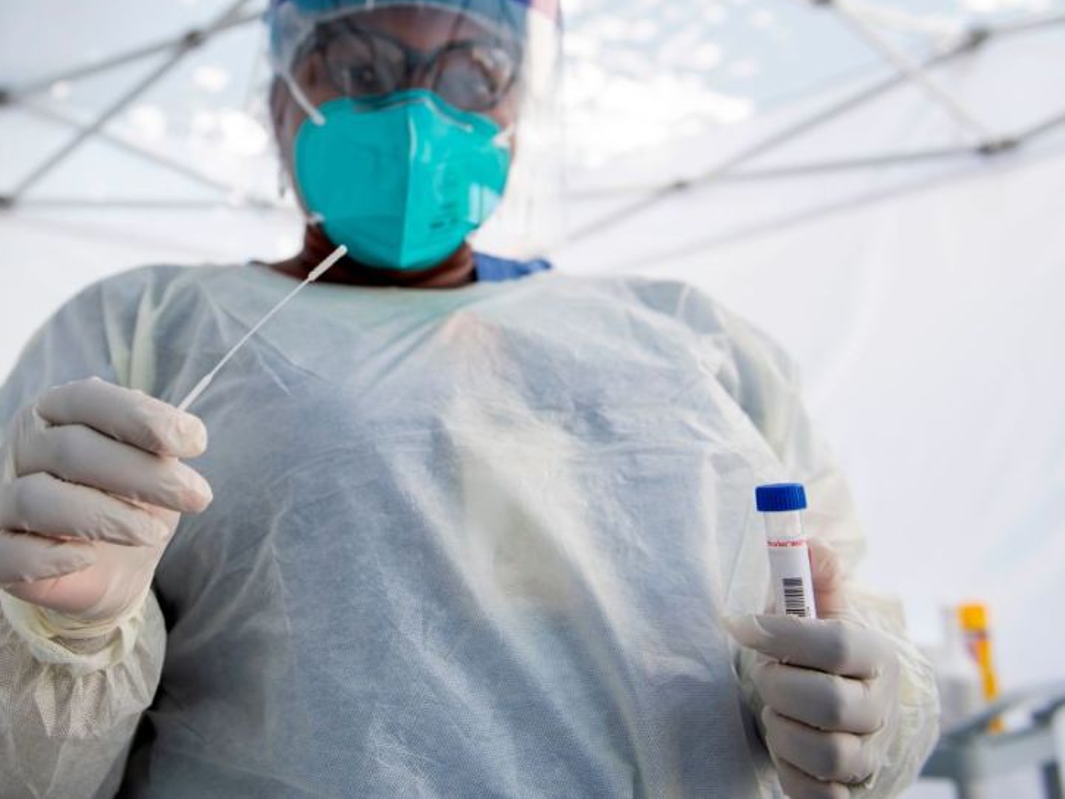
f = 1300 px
[request] Find the distance between the white latex glove @ <88, 501> and the camera.
[reply] 0.564 m.
[request] Tell me the distance from the camera to the yellow object.
[reply] 1.512 m.
[request] distance between the yellow object @ <979, 644> and the white latex glove @ <88, 501>?
[reply] 1.272 m.
